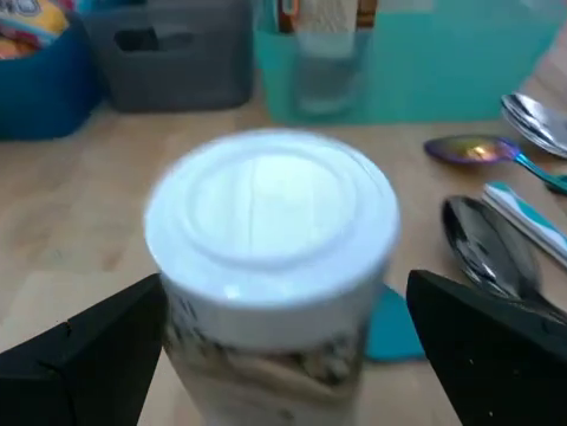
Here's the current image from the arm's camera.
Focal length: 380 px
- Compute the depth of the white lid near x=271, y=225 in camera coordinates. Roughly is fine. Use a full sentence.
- Looking through the camera, the white lid near x=271, y=225 is about 0.08 m away.
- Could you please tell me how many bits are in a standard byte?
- Eight bits
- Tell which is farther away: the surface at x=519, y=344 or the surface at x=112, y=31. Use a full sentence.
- From the camera's viewpoint, the farther of the surface at x=519, y=344 and the surface at x=112, y=31 is the surface at x=112, y=31.
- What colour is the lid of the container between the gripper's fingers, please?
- White
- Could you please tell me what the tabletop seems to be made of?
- The tabletop seems to be made of wood.
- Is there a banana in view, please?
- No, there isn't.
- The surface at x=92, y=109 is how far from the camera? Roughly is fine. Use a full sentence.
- Along the camera's viewing axis, the surface at x=92, y=109 is 0.32 m out.
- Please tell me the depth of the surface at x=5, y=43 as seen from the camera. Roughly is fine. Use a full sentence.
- The distance between the lens and the surface at x=5, y=43 is 0.30 m.
